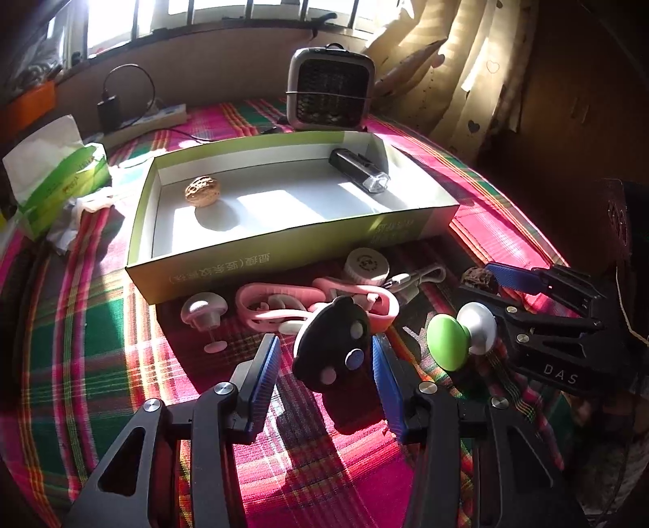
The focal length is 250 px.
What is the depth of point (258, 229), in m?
0.176
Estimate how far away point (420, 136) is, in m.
0.415
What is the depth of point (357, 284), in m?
0.143
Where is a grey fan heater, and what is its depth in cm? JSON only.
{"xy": [331, 87], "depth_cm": 26.4}
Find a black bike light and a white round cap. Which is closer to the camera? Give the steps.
Black bike light: at (359, 169), depth ≈ 22.3 cm
White round cap: at (367, 266), depth ≈ 14.7 cm
Compare the depths: 14.7 < 22.3
Closer to the camera: white round cap
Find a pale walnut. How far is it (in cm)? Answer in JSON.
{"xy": [203, 191], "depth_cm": 16.6}
